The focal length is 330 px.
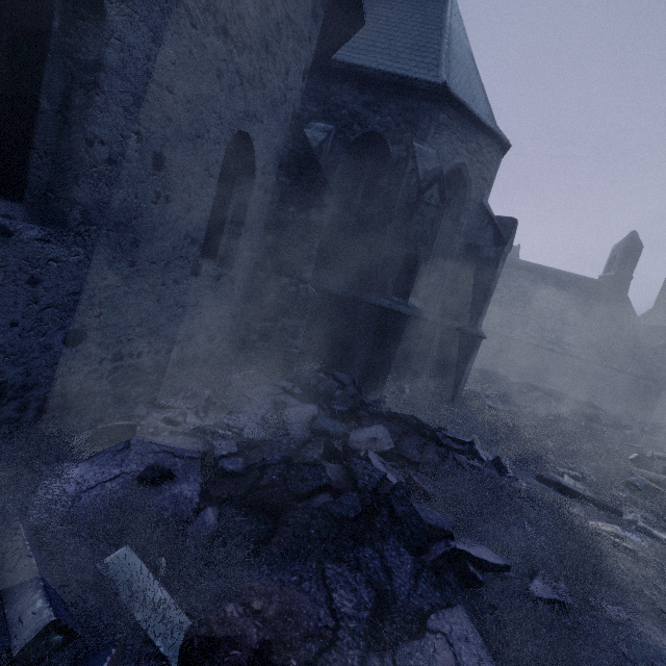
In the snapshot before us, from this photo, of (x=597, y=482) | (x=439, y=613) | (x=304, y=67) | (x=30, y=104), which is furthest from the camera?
(x=597, y=482)

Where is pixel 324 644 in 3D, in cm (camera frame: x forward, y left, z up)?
(180, 5, -169)

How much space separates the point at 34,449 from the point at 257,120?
4900 millimetres

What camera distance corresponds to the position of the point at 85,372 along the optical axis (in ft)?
11.2

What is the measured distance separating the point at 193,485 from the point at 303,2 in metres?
6.89

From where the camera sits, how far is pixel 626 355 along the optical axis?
68.5ft

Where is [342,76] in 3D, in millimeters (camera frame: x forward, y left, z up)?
(8164, -242, 6289)

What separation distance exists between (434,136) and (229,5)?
579 centimetres

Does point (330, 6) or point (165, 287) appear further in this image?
point (330, 6)

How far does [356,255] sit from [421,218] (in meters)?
2.20

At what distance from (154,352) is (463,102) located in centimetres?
874

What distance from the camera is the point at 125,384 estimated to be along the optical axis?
4008 mm

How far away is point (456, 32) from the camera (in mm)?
9586

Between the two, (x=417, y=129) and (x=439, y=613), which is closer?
(x=439, y=613)

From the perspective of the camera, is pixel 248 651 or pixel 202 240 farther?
pixel 202 240

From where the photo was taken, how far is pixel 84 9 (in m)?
2.57

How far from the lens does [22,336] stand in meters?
2.70

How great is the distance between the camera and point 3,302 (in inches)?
98.1

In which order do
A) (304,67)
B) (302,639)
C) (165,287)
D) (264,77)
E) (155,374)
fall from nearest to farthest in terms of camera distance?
(302,639), (165,287), (155,374), (264,77), (304,67)

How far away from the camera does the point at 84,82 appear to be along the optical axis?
2639mm

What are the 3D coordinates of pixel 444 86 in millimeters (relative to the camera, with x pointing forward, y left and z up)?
(7605, -2555, 5621)

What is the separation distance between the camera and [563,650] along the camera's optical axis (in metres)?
2.36

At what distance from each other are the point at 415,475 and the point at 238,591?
289 centimetres
